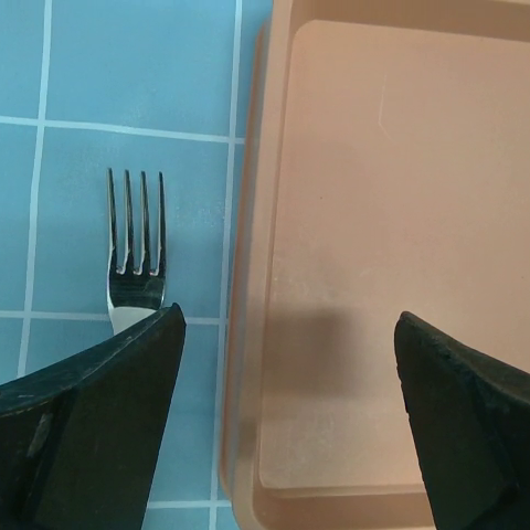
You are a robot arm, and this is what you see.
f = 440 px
**Question:** Measure how far the fork at (x=136, y=289) is from the gripper's fingertips. Report lengths in m.
**Answer:** ~0.074 m

**Question:** The tray at (x=447, y=170) — left of the gripper or not?
**Answer:** no

**Question:** Does the TCP fall short of the tray at (x=447, y=170) after 0.036 m along its heading?
**Answer:** yes

